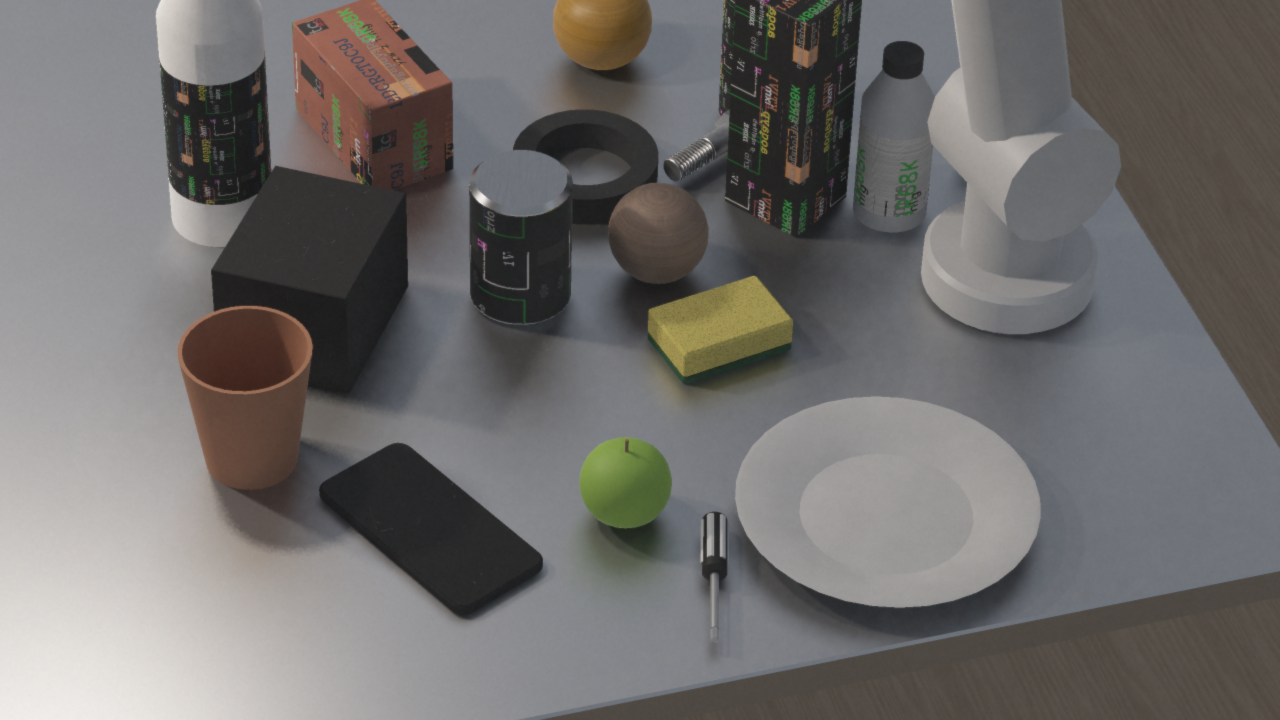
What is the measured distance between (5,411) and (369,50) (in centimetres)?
40.9

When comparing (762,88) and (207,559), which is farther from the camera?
(762,88)

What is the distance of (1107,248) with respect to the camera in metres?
2.71

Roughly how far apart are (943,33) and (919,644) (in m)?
0.68

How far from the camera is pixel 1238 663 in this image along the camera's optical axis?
3.34 metres

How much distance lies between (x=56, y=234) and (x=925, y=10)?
0.73m

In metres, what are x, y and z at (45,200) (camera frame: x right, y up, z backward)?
(-0.447, 0.120, -2.725)

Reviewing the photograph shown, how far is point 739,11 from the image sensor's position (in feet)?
8.61

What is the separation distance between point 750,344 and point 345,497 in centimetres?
32.1

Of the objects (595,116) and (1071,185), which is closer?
(1071,185)

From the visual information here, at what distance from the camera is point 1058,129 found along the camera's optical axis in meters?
2.53

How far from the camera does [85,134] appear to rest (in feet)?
9.14

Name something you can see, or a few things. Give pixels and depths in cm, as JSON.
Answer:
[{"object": "box", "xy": [320, 265], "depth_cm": 253.7}, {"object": "screwdriver", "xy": [714, 561], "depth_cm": 242.6}]

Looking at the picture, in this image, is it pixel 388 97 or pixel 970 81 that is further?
pixel 388 97

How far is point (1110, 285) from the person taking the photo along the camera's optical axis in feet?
8.80

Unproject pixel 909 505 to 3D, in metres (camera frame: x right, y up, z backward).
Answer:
(0.186, -0.100, -2.492)

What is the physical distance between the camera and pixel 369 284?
255.9 cm

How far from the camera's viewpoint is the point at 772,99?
2.65m
